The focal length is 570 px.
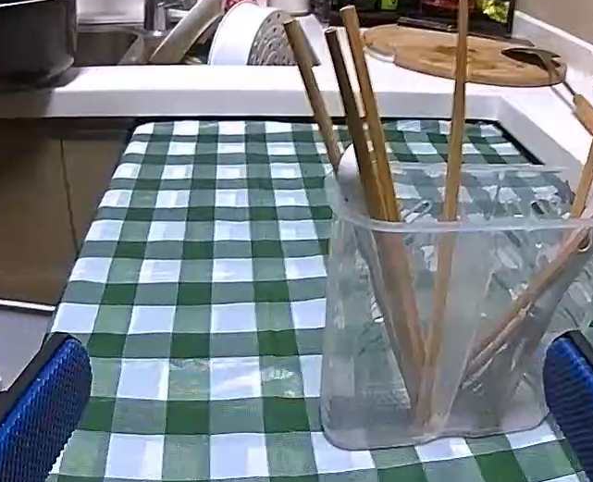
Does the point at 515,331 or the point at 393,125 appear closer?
the point at 515,331

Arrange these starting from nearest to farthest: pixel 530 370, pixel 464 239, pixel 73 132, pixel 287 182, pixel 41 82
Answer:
pixel 464 239 → pixel 530 370 → pixel 287 182 → pixel 41 82 → pixel 73 132

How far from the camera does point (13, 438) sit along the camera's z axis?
0.078 metres

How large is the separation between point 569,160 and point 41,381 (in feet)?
1.933

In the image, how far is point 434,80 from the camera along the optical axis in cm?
75.6

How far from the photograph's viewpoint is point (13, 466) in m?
0.077

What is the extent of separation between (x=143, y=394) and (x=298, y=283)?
0.155m

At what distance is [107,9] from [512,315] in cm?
114.1

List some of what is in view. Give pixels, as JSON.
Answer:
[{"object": "clear plastic utensil holder", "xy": [472, 314]}]

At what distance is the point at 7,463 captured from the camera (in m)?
0.075

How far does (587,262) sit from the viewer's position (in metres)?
0.251

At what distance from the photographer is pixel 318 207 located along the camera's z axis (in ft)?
1.781

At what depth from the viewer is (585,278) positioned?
257mm

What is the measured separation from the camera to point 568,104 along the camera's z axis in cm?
71.1

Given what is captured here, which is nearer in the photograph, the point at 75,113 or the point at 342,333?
the point at 342,333

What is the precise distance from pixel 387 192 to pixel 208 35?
0.782m

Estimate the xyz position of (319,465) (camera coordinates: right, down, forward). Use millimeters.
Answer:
(12, 124, 297)

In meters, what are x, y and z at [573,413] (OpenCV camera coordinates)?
(0.052, 0.035, 0.097)
